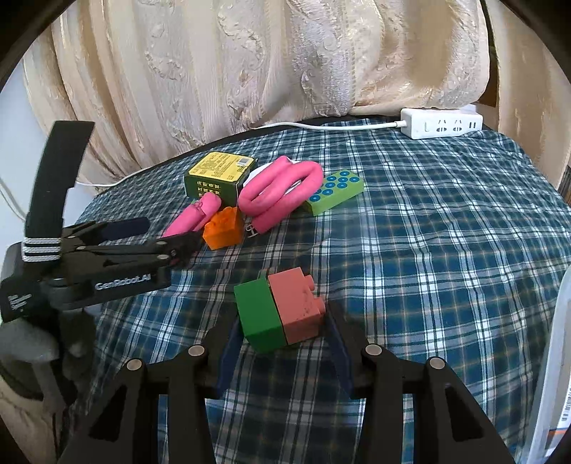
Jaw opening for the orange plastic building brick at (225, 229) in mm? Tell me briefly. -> Close to 37 mm.
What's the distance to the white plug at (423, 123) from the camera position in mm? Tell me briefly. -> Somewhere near 239 mm.
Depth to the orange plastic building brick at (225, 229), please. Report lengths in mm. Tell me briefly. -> 183 mm, roughly.
